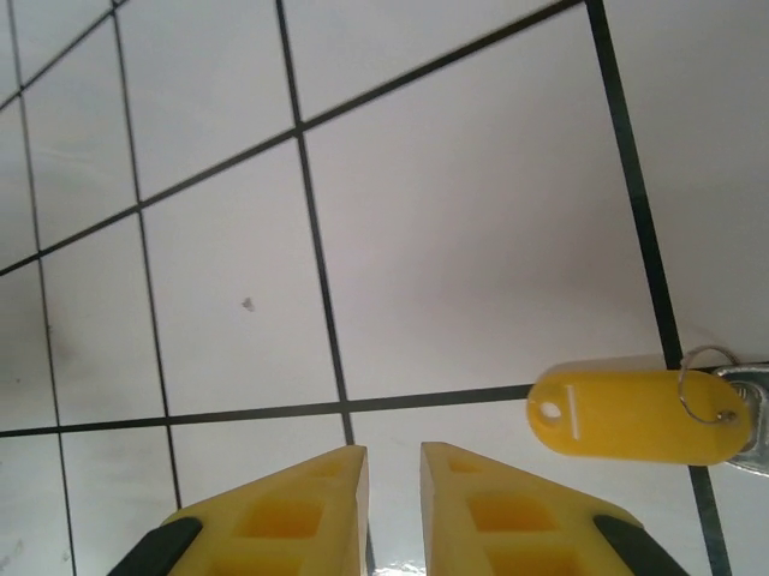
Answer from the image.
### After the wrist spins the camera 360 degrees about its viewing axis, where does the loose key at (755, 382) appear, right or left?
Right

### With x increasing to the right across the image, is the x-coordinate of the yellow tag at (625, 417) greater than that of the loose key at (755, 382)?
No

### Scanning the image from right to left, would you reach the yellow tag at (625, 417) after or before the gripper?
Before

